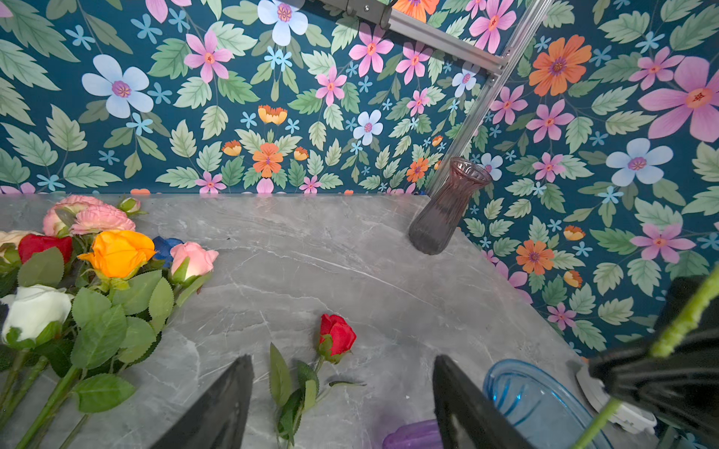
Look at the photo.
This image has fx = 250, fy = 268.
Straight-line distance, the red rose seen at 335,328 to the green stem seen at 58,395: 0.300 m.
Measured across, the red rose seen at 335,328 comes to 0.055 m.
